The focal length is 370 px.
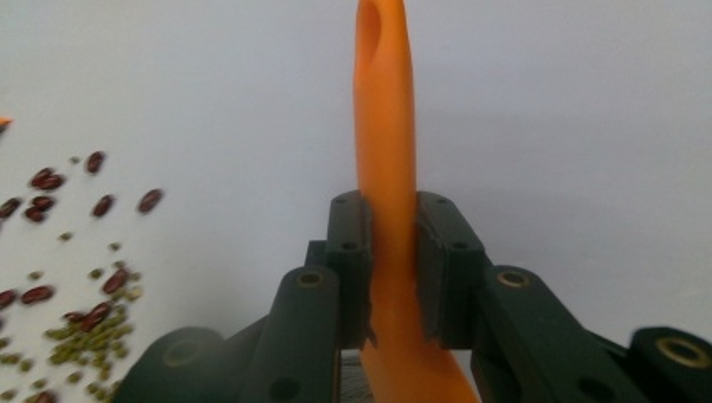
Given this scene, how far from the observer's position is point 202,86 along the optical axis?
260 millimetres

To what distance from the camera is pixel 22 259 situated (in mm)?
212

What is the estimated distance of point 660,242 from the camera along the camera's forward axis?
14.6 centimetres

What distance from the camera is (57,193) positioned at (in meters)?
0.23

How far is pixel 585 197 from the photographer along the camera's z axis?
6.36 inches

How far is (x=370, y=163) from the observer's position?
3.62 inches

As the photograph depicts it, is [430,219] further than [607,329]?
No

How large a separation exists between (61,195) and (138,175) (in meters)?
0.06

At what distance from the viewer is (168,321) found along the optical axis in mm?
172

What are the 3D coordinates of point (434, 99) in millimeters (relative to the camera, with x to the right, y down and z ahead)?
(45, -58, 209)

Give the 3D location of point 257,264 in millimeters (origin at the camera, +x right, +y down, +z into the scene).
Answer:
(-48, 31, 178)

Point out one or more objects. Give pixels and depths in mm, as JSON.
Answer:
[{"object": "orange shaft", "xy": [387, 126], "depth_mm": 90}]

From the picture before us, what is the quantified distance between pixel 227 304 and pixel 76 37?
33.1cm

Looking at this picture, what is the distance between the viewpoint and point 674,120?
0.17m

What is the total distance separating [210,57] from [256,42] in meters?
0.04

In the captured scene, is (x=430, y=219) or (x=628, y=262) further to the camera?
(x=628, y=262)

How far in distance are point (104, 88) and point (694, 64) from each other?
0.38m

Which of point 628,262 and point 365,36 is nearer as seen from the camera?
point 365,36
